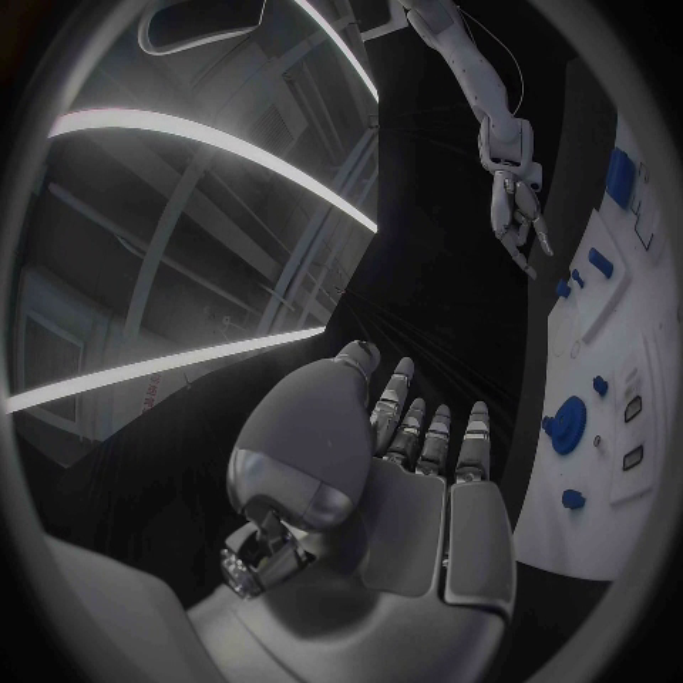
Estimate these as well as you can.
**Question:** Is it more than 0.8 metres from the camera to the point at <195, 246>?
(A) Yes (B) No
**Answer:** (A)

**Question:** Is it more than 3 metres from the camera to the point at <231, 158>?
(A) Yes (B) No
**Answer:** (B)

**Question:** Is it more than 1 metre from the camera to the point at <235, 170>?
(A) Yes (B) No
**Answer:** (A)

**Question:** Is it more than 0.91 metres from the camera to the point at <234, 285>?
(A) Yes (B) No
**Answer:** (A)

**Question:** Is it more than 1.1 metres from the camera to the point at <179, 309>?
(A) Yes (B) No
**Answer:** (A)

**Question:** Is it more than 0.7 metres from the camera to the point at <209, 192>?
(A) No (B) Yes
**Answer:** (B)

